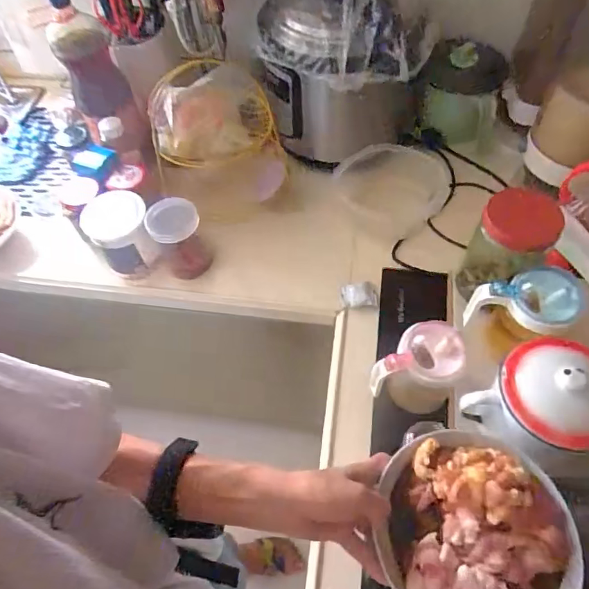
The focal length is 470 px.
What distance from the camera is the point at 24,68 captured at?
1.03 m

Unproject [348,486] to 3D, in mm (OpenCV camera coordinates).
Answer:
(45, 160, 389)

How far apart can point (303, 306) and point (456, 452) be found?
0.38 meters

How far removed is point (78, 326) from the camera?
33.64 inches

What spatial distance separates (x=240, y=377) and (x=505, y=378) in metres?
0.53

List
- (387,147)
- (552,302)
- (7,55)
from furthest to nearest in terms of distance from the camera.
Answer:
(7,55) → (387,147) → (552,302)

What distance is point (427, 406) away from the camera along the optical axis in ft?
2.12

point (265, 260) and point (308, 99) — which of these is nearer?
point (308, 99)

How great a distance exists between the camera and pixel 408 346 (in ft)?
1.91

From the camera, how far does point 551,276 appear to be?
546 millimetres

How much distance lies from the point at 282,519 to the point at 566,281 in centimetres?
41.3

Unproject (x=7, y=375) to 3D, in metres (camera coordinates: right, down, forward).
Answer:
(-0.186, 0.052, 0.304)

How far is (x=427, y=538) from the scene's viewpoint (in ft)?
1.36

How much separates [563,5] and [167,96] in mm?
580

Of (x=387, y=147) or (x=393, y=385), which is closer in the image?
(x=393, y=385)

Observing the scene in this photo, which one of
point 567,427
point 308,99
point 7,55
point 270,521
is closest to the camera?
point 270,521

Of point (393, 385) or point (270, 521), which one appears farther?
point (393, 385)

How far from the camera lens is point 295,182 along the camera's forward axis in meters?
0.87

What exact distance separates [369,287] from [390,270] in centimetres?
5.6

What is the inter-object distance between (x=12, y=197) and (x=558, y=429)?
934 millimetres

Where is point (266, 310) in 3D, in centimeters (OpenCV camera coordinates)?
(-4.7, 2.6, 77.8)

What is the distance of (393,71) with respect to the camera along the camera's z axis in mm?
710

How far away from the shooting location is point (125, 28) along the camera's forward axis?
80.1 centimetres
